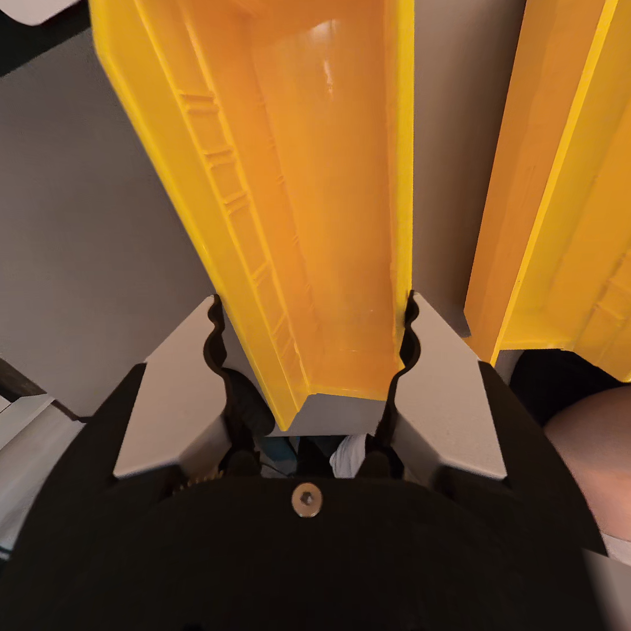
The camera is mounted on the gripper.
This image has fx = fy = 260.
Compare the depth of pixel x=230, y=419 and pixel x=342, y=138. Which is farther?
pixel x=342, y=138
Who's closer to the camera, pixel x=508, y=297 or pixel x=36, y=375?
pixel x=508, y=297
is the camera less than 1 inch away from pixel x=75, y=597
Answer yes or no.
no
